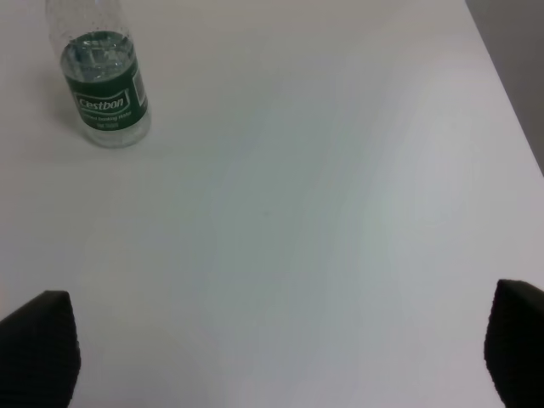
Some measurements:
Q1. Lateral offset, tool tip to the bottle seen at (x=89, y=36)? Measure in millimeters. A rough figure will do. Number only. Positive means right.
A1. -121

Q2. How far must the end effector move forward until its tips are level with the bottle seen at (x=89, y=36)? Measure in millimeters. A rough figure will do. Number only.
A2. 282

